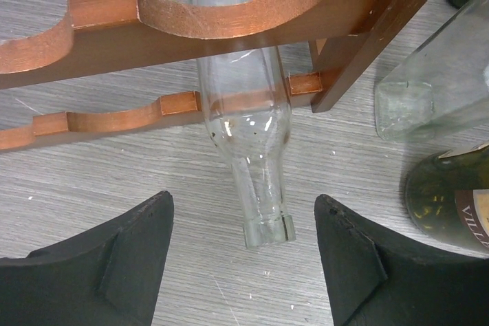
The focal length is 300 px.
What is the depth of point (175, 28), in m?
0.12
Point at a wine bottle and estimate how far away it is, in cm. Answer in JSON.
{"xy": [473, 185], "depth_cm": 16.3}
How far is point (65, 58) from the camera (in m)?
0.12
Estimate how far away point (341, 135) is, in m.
0.25
